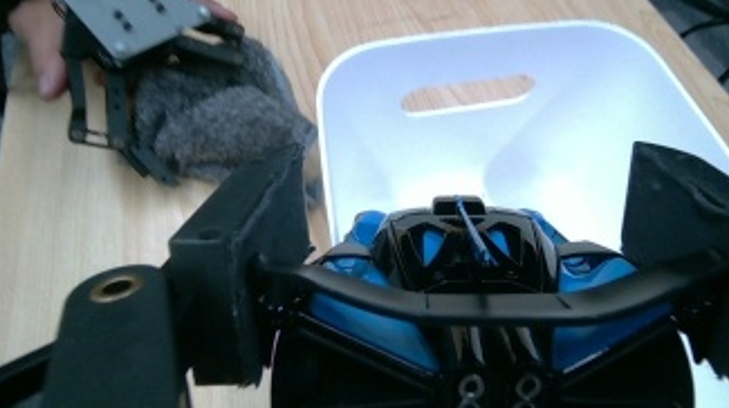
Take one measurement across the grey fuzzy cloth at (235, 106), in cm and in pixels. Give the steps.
Actual span ≈ 11.8 cm
Edge pixels: (139, 142), (291, 86)
Span in pixels = √((291 - 139)² + (142 - 86)²) = 162 px
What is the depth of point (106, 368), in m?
0.049
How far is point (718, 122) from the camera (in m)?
0.425
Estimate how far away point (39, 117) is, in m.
0.372
